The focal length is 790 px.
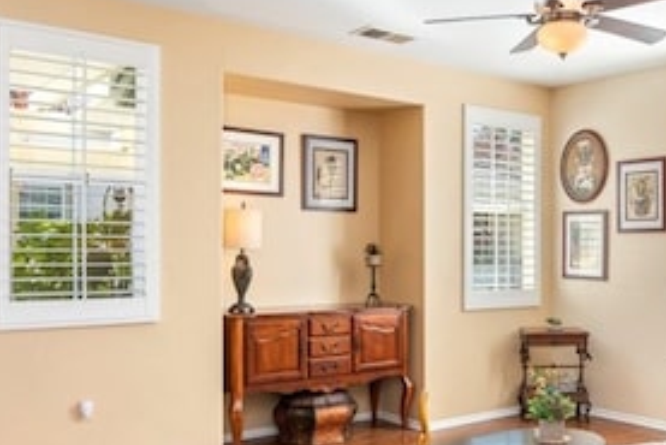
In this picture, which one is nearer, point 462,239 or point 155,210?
point 155,210

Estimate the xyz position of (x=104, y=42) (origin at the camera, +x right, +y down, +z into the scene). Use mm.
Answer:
(-1224, -997, 4779)

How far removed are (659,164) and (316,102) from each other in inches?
103

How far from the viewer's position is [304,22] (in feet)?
16.6

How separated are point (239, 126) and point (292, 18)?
45.4 inches

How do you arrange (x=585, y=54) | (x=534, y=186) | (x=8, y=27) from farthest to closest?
(x=534, y=186) → (x=585, y=54) → (x=8, y=27)

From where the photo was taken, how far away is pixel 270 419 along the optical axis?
5838 millimetres

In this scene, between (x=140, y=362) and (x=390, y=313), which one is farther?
(x=390, y=313)

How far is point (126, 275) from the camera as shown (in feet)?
15.7

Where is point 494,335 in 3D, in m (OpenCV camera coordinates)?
(1.30, 0.91, 6.21)

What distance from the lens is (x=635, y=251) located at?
578cm

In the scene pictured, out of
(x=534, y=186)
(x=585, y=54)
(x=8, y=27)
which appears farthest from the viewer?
(x=534, y=186)

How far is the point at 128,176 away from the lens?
4813 mm

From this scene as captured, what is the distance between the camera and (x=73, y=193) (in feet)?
15.3

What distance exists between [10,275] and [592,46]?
3738mm

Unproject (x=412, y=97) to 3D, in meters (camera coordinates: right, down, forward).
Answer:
(0.60, -0.92, 5.87)

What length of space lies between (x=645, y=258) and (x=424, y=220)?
1.72 metres

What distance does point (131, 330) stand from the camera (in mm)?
4816

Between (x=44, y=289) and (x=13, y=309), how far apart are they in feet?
0.57

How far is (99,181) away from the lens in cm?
473

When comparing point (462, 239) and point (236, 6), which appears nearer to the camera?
point (236, 6)

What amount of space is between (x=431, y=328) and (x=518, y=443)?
2.22 metres

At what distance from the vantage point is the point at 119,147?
4.80m
